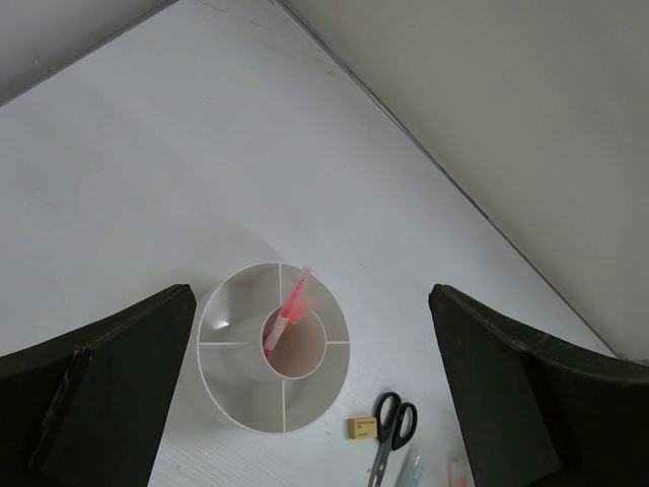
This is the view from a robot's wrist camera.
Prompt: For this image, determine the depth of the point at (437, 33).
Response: Approx. 0.575 m.

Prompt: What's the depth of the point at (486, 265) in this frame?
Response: Approx. 0.708 m.

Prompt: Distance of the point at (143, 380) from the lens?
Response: Approx. 0.110 m.

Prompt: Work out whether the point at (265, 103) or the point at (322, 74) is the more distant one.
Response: The point at (322, 74).

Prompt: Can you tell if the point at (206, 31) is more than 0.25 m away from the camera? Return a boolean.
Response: True

